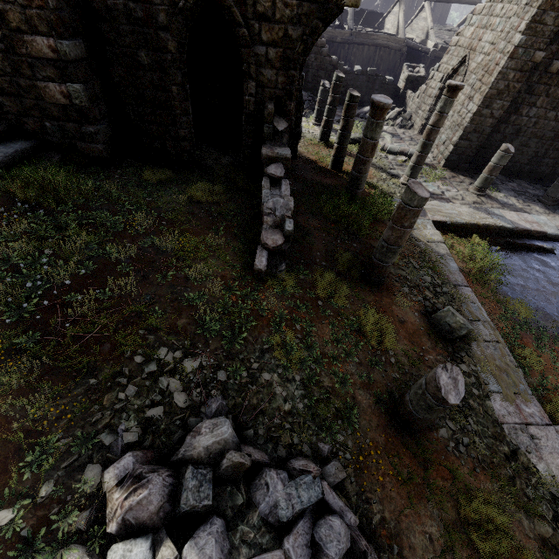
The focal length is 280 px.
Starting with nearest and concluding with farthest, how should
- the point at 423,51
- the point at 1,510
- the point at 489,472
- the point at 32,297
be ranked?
the point at 1,510 < the point at 32,297 < the point at 489,472 < the point at 423,51

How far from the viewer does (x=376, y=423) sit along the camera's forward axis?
4742 mm

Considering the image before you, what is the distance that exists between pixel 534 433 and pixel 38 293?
9128 millimetres

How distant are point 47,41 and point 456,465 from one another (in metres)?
11.2

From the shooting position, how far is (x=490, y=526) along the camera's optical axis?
411cm

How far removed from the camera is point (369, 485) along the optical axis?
410 cm

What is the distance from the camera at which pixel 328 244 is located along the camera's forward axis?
776 cm

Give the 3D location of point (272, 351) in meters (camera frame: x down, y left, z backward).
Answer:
(1.25, 0.13, -4.85)

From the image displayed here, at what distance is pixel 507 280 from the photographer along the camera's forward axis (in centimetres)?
943

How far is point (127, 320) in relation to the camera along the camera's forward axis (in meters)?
4.38

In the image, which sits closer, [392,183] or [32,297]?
[32,297]

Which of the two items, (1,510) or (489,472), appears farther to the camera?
(489,472)

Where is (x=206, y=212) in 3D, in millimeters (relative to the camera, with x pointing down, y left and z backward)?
(-1646, 1797, -6887)

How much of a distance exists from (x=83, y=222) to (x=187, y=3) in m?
5.22

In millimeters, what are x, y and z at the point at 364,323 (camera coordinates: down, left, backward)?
(929, -1794, -5887)

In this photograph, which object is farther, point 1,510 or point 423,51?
point 423,51

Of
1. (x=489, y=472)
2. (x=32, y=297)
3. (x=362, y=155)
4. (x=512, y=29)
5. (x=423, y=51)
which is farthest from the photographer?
(x=423, y=51)

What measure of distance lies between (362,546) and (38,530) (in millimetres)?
3530

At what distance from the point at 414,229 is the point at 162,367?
30.7 ft

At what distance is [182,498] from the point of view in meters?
2.95

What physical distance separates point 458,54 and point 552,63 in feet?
15.9

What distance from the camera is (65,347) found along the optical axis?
384 cm

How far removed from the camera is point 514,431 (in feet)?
18.0
